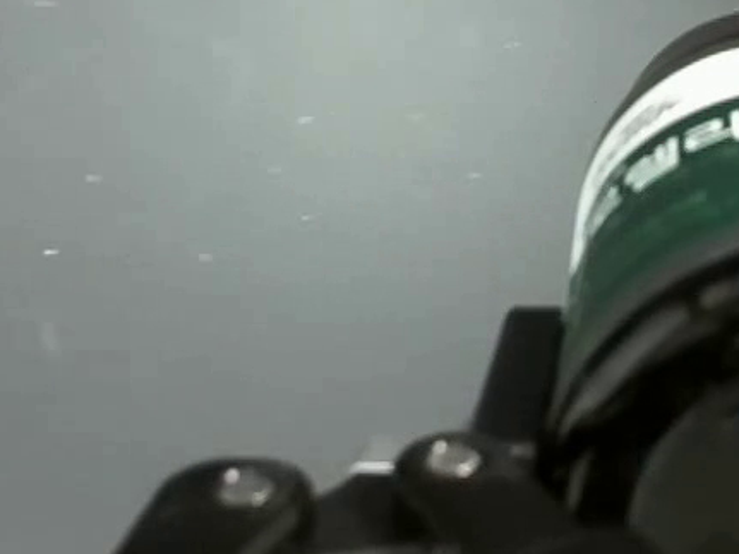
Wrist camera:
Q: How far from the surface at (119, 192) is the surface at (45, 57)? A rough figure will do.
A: 0.05 meters
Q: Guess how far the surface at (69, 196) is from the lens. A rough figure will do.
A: 0.39 meters
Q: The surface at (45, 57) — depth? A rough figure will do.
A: 0.36 meters
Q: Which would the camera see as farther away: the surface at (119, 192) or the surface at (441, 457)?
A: the surface at (119, 192)
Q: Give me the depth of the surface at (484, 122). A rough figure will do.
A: 0.35 meters
